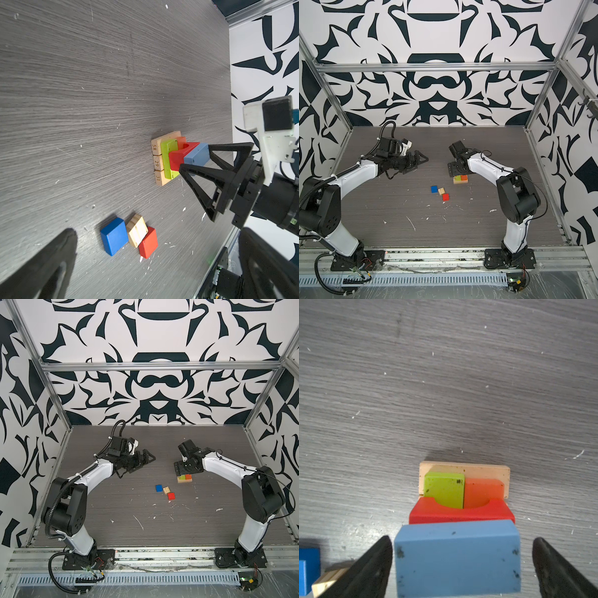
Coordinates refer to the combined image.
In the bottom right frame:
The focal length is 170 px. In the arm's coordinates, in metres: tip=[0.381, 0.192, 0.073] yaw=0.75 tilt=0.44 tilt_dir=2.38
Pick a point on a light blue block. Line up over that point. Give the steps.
Light blue block: pixel (458, 558)
Spot straight below the gripper: (462, 545)
Gap right in the picture ≈ -0.002 m
Gap up in the picture ≈ 0.003 m
Picture right, in the arm's axes = (cos(yaw), sin(yaw)) = (cos(0.75), sin(0.75)) = (0.732, 0.682)
Picture up, in the arm's axes = (-sin(yaw), cos(yaw)) = (-0.682, 0.732)
Move = gap right * picture right + gap up * picture up = -0.002 * (0.732, 0.682) + 0.003 * (-0.682, 0.732) = (-0.004, 0.001) m
New position = tip + move = (0.381, 0.192) + (-0.004, 0.001) = (0.377, 0.193) m
Length of the move = sqrt((-0.004)^2 + 0.001^2) = 0.004 m
Lined up already (within 0.02 m)? 0.004 < 0.02, so yes
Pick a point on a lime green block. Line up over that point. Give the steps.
Lime green block: pixel (444, 489)
Spot straight below the gripper: (462, 545)
Gap right in the picture ≈ -0.014 m
Gap up in the picture ≈ 0.022 m
Picture right, in the arm's axes = (cos(yaw), sin(yaw)) = (cos(0.75), sin(0.75)) = (0.732, 0.682)
Picture up, in the arm's axes = (-sin(yaw), cos(yaw)) = (-0.682, 0.732)
Move = gap right * picture right + gap up * picture up = -0.014 * (0.732, 0.682) + 0.022 * (-0.682, 0.732) = (-0.025, 0.007) m
New position = tip + move = (0.381, 0.192) + (-0.025, 0.007) = (0.356, 0.199) m
Length of the move = sqrt((-0.025)^2 + 0.007^2) = 0.026 m
Lined up already (within 0.02 m)? 0.026 >= 0.02, so no
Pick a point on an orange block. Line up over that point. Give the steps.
Orange block: pixel (482, 492)
Spot straight below the gripper: (462, 545)
Gap right in the picture ≈ 0.014 m
Gap up in the picture ≈ 0.020 m
Picture right, in the arm's axes = (cos(yaw), sin(yaw)) = (cos(0.75), sin(0.75)) = (0.732, 0.682)
Picture up, in the arm's axes = (-sin(yaw), cos(yaw)) = (-0.682, 0.732)
Move = gap right * picture right + gap up * picture up = 0.014 * (0.732, 0.682) + 0.020 * (-0.682, 0.732) = (-0.003, 0.024) m
New position = tip + move = (0.381, 0.192) + (-0.003, 0.024) = (0.378, 0.216) m
Length of the move = sqrt((-0.003)^2 + 0.024^2) = 0.024 m
Lined up already (within 0.02 m)? 0.024 >= 0.02, so no
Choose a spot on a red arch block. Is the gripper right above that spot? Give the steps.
Red arch block: pixel (461, 513)
Spot straight below the gripper: (462, 545)
Gap right in the picture ≈ -0.001 m
Gap up in the picture ≈ 0.014 m
Picture right, in the arm's axes = (cos(yaw), sin(yaw)) = (cos(0.75), sin(0.75)) = (0.732, 0.682)
Picture up, in the arm's axes = (-sin(yaw), cos(yaw)) = (-0.682, 0.732)
Move = gap right * picture right + gap up * picture up = -0.001 * (0.732, 0.682) + 0.014 * (-0.682, 0.732) = (-0.010, 0.010) m
New position = tip + move = (0.381, 0.192) + (-0.010, 0.010) = (0.371, 0.202) m
Length of the move = sqrt((-0.010)^2 + 0.010^2) = 0.014 m
Lined up (within 0.02 m)? 0.014 < 0.02, so yes
